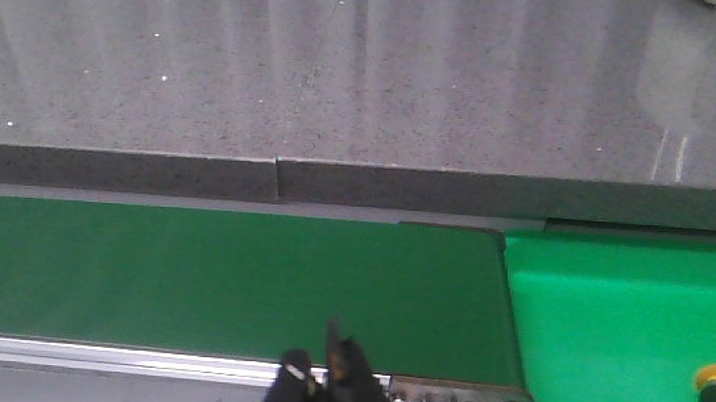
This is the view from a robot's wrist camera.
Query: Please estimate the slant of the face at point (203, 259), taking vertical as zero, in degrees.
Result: Around 87 degrees
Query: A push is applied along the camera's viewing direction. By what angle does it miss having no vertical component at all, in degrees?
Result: Around 33 degrees
